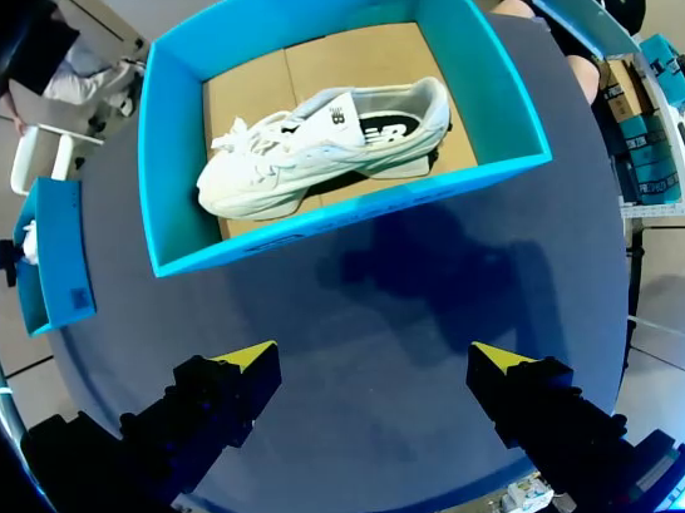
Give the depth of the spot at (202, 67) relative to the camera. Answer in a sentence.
Its depth is about 278 mm.
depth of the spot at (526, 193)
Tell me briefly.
Approximately 297 mm.
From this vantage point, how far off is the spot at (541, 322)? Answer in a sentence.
I'd say 308 mm.
